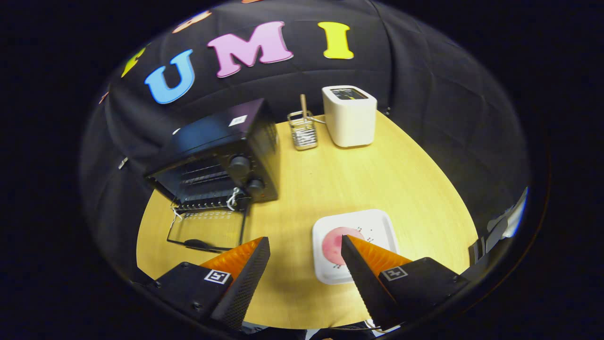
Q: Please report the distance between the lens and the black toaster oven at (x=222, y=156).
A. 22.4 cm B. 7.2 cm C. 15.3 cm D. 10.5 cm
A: A.
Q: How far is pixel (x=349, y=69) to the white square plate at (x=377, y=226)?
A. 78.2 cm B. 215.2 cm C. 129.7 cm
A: A.
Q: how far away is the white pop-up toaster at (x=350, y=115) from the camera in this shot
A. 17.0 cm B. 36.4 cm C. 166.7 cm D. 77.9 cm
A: B.
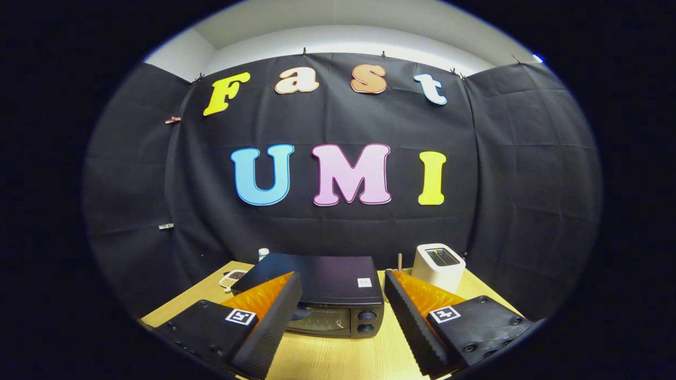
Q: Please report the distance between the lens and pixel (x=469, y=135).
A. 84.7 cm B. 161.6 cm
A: A.
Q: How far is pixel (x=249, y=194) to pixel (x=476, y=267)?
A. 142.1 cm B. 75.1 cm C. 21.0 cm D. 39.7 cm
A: A.
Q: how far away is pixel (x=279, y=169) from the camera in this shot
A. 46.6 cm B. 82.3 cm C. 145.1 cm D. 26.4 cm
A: B.
